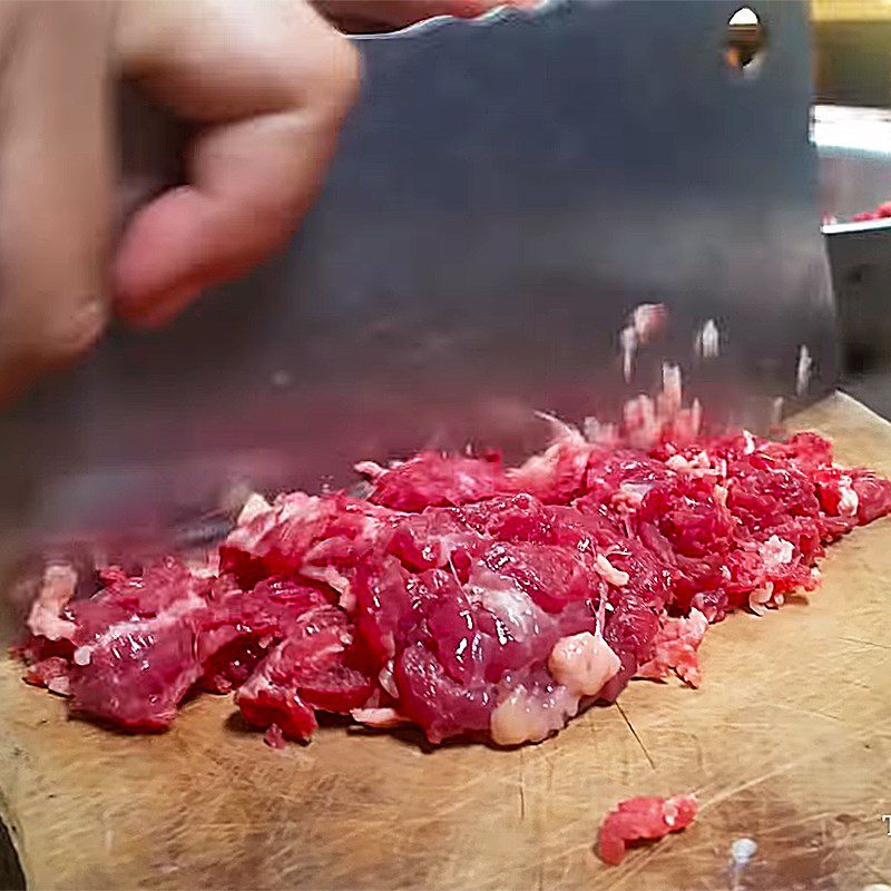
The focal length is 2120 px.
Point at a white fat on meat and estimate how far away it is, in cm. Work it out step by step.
Position in the image: (531, 715)
Edges: (489, 730), (577, 698)
Size in the image = sqrt((577 - 489)^2 + (730 - 698)^2) = 94 px
Actual size ≈ 1.9 cm
Distance = focal length * actual size / size in the image = 2120 * 1.9 / 94 = 42.9 cm
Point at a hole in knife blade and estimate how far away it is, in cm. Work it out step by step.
Position in the image: (744, 42)
Edges: (744, 75), (745, 7)
Size in the image = sqrt((745 - 744)^2 + (75 - 7)^2) = 68 px
Actual size ≈ 1.8 cm
Distance = focal length * actual size / size in the image = 2120 * 1.8 / 68 = 56.1 cm
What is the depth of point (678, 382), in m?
0.552
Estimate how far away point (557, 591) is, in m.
0.442
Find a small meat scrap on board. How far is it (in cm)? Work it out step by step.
Position in the image: (644, 823)
Edges: (600, 842), (695, 800)
Size in the image = sqrt((695 - 600)^2 + (842 - 800)^2) = 104 px
Actual size ≈ 2.0 cm
Distance = focal length * actual size / size in the image = 2120 * 2.0 / 104 = 40.8 cm
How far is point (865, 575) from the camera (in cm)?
49.9
